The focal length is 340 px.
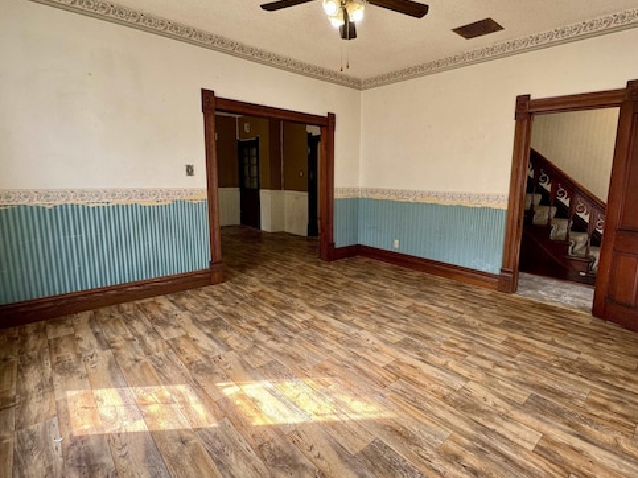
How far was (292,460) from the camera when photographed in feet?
5.54

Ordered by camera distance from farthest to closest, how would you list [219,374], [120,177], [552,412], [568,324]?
[120,177]
[568,324]
[219,374]
[552,412]

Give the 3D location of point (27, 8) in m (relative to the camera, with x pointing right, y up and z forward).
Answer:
(-2.39, 1.93, 3.06)

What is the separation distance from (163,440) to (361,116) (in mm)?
4946

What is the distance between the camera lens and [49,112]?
10.6 ft

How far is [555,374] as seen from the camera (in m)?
2.21

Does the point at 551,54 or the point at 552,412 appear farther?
the point at 551,54

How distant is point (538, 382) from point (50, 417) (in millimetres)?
2964

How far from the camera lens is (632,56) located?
8.83ft

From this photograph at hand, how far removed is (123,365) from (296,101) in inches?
144

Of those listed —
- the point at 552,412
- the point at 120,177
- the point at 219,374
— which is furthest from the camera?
the point at 120,177

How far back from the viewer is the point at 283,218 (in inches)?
318

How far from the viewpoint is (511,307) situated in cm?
341

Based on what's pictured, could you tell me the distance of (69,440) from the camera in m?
1.92

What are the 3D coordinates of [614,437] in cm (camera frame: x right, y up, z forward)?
(160, -107, 165)

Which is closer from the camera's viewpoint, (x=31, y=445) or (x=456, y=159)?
(x=31, y=445)

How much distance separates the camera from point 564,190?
460 centimetres

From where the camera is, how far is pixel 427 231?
466 centimetres

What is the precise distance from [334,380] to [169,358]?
126 centimetres

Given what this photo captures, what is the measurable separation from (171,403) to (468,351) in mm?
2098

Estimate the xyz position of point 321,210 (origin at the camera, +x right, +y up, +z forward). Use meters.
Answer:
(0.09, 0.47, 5.40)

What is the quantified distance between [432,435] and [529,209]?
435 cm
